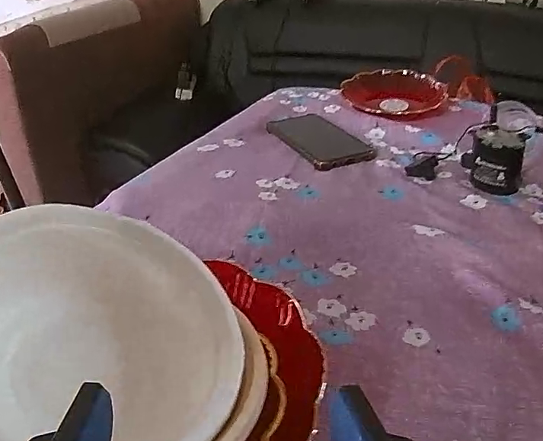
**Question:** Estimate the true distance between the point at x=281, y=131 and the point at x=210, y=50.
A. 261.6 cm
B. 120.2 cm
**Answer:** B. 120.2 cm

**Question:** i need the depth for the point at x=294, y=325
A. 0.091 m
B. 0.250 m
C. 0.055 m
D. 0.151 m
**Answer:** B. 0.250 m

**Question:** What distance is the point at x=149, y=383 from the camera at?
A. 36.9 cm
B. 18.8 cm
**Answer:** B. 18.8 cm

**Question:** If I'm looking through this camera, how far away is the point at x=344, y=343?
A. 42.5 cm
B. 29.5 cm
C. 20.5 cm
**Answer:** B. 29.5 cm

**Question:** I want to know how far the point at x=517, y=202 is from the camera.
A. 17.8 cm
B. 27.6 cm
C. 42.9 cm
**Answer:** C. 42.9 cm

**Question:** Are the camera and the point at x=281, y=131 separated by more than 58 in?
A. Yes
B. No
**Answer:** B. No

